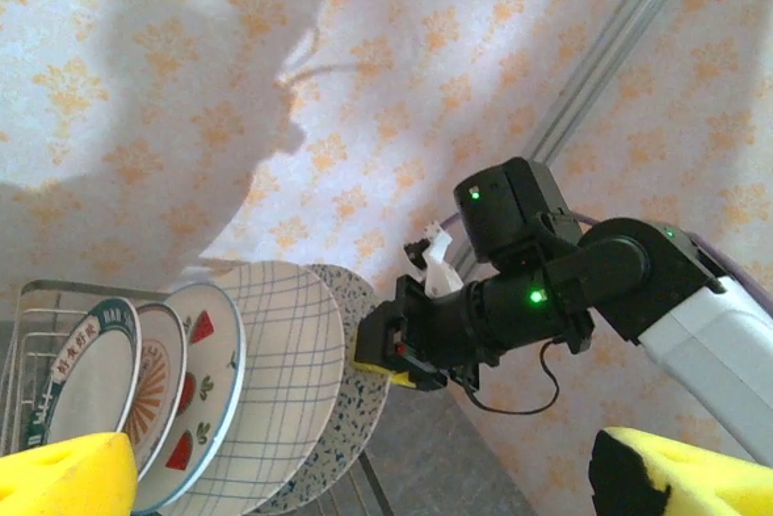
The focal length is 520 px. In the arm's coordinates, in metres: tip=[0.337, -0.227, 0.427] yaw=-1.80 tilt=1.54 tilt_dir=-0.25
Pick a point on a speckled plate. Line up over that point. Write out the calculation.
Speckled plate: pixel (335, 436)
Where the gripper would land: below the picture
Gap right in the picture ~ 0.099 m
Gap up in the picture ~ 0.255 m
Picture right, in the arm's axes = (cos(yaw), sin(yaw)) = (cos(-1.80), sin(-1.80)) = (-0.227, -0.974)
Picture up, in the arm's axes = (-sin(yaw), cos(yaw)) = (0.974, -0.227)
Move = gap right * picture right + gap up * picture up = 0.099 * (-0.227, -0.974) + 0.255 * (0.974, -0.227) = (0.226, -0.154) m
New position = tip + move = (0.337, -0.227) + (0.226, -0.154) = (0.563, -0.381) m
Length of the move = sqrt(0.226**2 + (-0.154)**2) = 0.273 m
Already lined up (within 0.02 m)? 0.273 >= 0.02, so no
